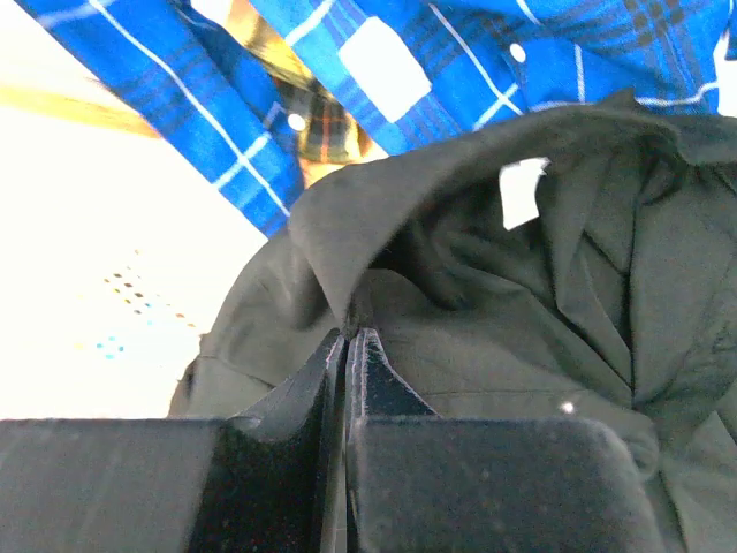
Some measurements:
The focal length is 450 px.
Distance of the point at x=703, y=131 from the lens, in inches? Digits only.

9.9

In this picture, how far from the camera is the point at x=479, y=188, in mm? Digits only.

240

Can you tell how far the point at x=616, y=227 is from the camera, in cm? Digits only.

28.3

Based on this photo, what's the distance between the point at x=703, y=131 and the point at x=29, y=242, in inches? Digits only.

24.4

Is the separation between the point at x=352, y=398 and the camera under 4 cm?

No.

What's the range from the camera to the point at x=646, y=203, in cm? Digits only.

28.6

